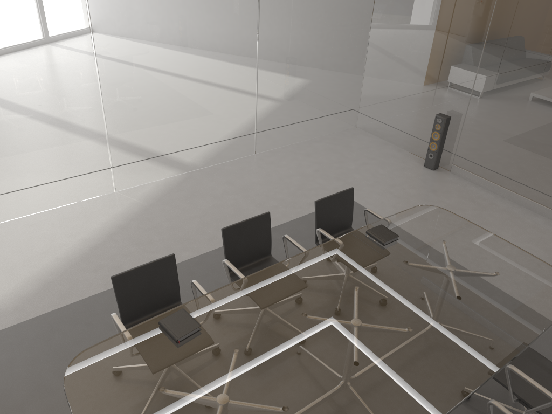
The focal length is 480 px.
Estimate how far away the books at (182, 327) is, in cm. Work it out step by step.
Opposite edges: (167, 335), (194, 319)
True span ≈ 17.9 cm
Span in pixels = √((194 − 167)² + (335 − 319)²) = 31 px
Distance = focal length × true span ÷ span in pixels = 480 × 17.9 ÷ 31 = 277.2 cm
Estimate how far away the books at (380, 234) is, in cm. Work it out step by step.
Opposite edges: (366, 231), (398, 237)
True span ≈ 24.1 cm
Span in pixels = √((398 − 366)² + (237 − 231)²) = 33 px
Distance = focal length × true span ÷ span in pixels = 480 × 24.1 ÷ 33 = 350.5 cm
